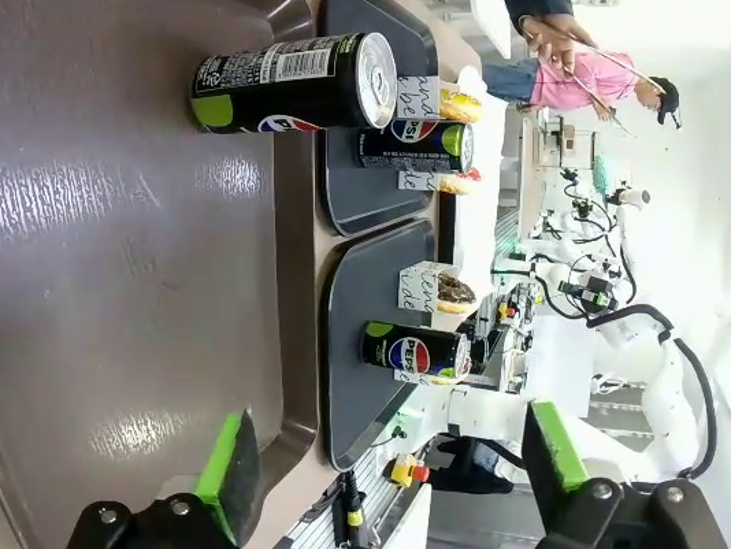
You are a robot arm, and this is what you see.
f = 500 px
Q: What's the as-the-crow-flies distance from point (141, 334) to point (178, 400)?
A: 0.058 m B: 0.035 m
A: A
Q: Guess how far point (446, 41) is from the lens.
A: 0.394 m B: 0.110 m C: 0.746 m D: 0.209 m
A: C
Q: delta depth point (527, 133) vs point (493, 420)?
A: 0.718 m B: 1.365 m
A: B
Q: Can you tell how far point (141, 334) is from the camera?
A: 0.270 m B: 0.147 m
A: A
